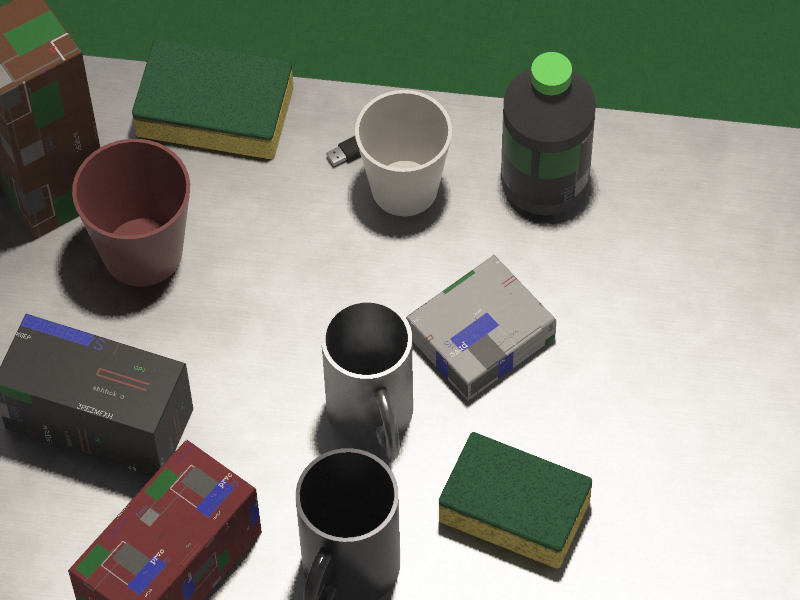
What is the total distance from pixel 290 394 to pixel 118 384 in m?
0.145

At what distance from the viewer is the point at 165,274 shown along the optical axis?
2187 mm

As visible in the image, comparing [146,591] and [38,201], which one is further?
[38,201]

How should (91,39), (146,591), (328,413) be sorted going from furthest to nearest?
(91,39), (328,413), (146,591)

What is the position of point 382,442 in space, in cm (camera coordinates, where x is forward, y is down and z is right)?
(209.1, 10.5, -1.3)

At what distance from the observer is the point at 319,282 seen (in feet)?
7.193

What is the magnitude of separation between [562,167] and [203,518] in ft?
1.299

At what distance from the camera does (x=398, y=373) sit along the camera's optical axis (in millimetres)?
2041

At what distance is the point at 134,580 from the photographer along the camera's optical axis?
1989 millimetres

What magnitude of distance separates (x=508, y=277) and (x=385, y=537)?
0.271m

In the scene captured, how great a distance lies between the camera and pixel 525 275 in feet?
7.195

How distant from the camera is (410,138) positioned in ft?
7.280

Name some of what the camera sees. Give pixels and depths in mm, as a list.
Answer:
- cup [133, 207]: 2206 mm
- box [481, 327]: 2138 mm

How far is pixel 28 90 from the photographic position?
2.052m

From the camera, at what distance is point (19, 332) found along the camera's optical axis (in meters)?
2.089

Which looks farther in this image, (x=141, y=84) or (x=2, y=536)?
(x=141, y=84)

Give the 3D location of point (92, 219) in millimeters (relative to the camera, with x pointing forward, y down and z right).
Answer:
(2168, -61, -235)

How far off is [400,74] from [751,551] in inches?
55.24
